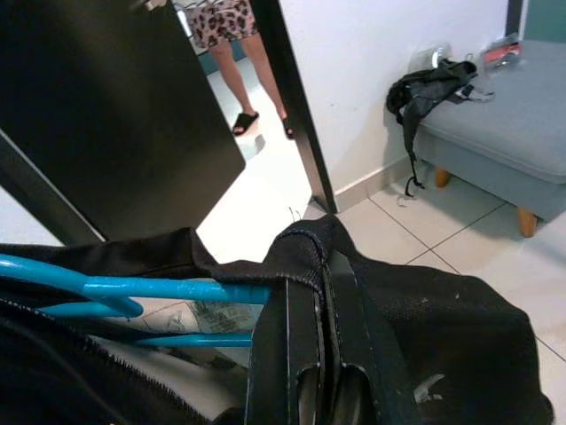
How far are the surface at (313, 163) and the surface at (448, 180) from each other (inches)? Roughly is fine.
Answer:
19 inches
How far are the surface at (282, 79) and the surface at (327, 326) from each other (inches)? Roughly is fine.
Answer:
42 inches
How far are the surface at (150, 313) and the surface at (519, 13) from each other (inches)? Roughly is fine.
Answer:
60 inches
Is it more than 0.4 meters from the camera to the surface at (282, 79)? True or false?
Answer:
true
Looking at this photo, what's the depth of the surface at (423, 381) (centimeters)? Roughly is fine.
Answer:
12 centimeters
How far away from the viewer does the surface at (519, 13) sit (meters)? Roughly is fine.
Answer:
1.20 meters
